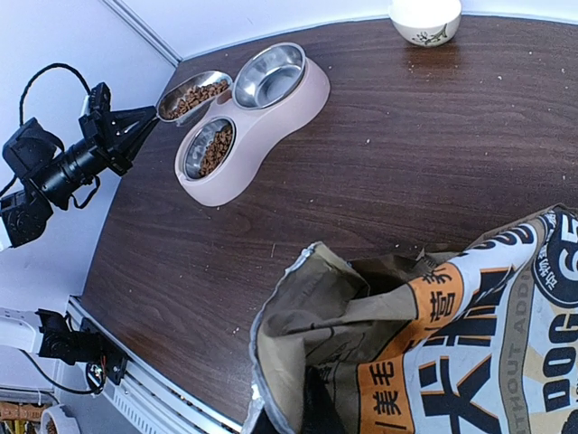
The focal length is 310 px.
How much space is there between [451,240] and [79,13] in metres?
0.92

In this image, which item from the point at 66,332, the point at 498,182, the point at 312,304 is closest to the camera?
the point at 312,304

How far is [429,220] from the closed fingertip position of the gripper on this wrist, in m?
0.29

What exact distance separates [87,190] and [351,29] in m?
0.69

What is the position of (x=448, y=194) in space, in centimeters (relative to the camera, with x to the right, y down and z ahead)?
(18.1, -2.4, 32.7)

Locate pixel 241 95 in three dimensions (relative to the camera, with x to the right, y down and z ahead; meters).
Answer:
(-0.087, -0.200, 0.483)

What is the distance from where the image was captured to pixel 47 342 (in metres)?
0.37

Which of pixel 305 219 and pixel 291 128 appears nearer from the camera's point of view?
pixel 305 219

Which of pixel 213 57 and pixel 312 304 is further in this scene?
pixel 213 57

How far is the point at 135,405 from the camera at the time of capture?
1.364 ft

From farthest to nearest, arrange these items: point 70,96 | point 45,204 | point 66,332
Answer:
point 70,96, point 66,332, point 45,204

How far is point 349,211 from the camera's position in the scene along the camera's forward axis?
0.38 m

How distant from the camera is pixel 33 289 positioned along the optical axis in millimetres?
529

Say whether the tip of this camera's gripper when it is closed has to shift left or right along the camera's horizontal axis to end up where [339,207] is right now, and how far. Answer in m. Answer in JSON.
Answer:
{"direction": "right", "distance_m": 0.056}

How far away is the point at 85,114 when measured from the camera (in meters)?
0.35

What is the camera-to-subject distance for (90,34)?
1.862 feet

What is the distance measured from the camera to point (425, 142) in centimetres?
36.3

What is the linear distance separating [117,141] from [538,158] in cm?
54.0

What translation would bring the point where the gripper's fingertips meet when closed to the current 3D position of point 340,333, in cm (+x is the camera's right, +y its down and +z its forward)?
(1.4, -1.4, 0.8)

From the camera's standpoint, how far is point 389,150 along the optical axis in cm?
38.2

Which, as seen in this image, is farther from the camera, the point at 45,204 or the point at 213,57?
the point at 213,57

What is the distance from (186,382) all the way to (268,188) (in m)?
0.32

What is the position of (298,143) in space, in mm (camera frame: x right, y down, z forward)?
(8, -108, 454)

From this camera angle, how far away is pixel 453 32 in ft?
1.18

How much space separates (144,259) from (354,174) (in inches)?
15.95

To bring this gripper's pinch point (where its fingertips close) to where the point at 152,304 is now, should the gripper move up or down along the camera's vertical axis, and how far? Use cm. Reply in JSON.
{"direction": "down", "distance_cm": 10.0}

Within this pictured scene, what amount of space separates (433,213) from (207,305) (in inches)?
13.03
